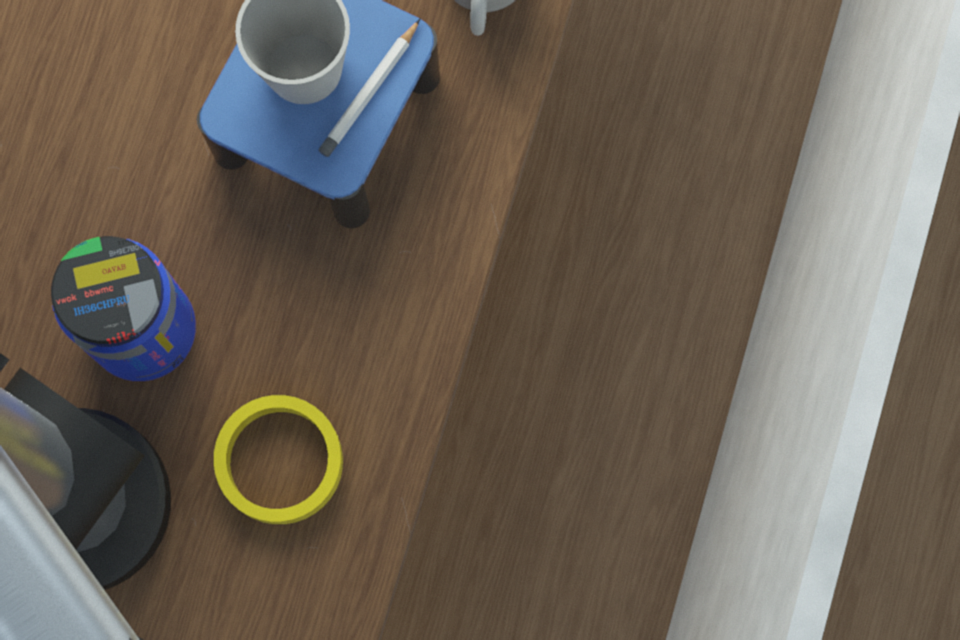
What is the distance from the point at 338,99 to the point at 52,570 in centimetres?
52.3

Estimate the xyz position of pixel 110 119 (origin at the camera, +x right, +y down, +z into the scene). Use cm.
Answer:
(-28.8, -15.6, 154.2)

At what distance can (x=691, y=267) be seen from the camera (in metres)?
2.189

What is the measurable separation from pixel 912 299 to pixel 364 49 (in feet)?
3.059

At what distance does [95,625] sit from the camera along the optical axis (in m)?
1.037

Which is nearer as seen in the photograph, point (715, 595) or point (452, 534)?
point (715, 595)

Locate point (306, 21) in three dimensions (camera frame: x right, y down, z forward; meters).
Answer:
(-0.126, -0.216, 1.436)

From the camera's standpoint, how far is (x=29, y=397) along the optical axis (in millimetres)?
1294

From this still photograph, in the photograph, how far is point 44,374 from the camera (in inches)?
59.21

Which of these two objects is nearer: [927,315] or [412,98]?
[412,98]

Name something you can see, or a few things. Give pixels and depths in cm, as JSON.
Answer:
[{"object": "pencil", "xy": [367, 91], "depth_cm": 144.1}]

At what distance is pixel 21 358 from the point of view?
1506 mm

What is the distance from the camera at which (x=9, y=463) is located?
41.45 inches

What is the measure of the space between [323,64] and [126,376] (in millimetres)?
275

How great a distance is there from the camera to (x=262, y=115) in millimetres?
1448

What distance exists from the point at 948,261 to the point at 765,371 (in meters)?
0.435

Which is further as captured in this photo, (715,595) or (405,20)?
(715,595)

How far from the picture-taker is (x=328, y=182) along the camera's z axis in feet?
4.718
